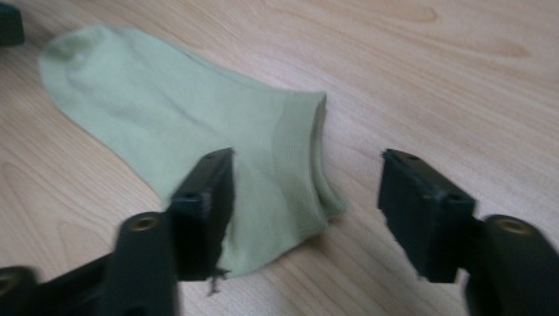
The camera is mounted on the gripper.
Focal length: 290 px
Prompt: For this photo, is pixel 298,245 or pixel 40,144 closer to the camera? Answer in JSON.
Response: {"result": "pixel 298,245"}

Prompt: How far is pixel 137,224 from where the picture was taken? Answer in cm. Roughly is fine. Answer in JSON.
Response: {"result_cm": 6}

Prompt: How much distance separates the camera from pixel 241,300? Answer in cm. Roughly is fine. Answer in JSON.
Response: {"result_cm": 13}

Prompt: What's the camera's distance to the sock at 178,119? Answer in cm. Roughly is fine. Answer in JSON.
Response: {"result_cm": 16}

Prompt: Would pixel 211,242 be farther from the viewpoint than pixel 103,54? Answer in JSON.
Response: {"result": false}

